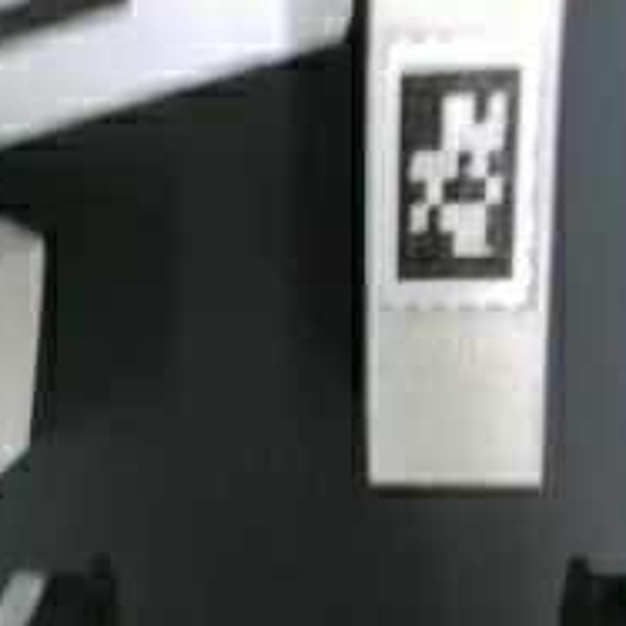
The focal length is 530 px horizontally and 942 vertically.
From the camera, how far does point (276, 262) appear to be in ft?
0.42

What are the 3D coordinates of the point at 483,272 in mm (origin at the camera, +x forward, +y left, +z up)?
(94, -30, 4)

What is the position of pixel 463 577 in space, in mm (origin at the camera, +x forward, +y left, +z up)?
(130, -37, -36)

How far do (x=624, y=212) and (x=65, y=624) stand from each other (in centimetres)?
12.1

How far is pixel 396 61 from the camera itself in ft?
0.30

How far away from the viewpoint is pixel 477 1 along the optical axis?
9.1 cm

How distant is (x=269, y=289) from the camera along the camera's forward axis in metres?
0.13

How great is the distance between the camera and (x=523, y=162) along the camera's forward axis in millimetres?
92

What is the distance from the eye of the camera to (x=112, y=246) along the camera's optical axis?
0.13 m

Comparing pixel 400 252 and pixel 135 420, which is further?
pixel 135 420

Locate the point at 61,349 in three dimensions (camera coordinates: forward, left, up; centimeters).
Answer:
(13.2, 6.3, -0.5)

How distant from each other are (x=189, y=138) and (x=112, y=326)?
1.29 inches

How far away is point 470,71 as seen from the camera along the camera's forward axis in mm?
92

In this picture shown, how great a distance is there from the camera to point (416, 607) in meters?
0.13

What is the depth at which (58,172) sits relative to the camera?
128 mm

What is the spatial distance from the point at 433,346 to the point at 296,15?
0.182ft

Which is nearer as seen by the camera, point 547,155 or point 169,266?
point 547,155

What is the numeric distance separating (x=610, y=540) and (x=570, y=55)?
65mm

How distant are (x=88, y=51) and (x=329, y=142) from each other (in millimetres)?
58

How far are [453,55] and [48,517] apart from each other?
0.12 m

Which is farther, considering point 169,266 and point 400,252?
point 169,266
